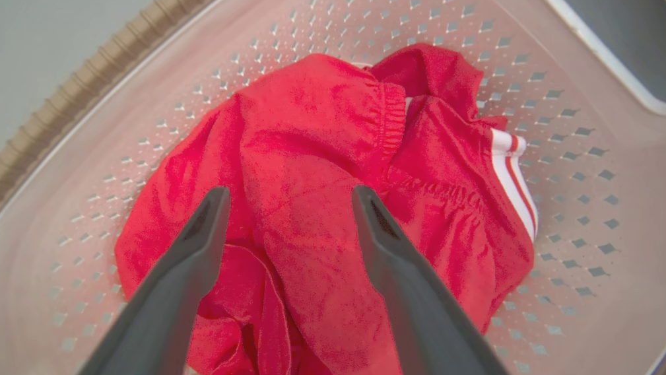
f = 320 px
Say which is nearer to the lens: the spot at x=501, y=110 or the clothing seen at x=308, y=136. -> The clothing seen at x=308, y=136
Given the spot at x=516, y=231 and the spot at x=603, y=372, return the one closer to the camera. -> The spot at x=603, y=372
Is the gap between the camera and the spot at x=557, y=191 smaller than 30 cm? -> Yes
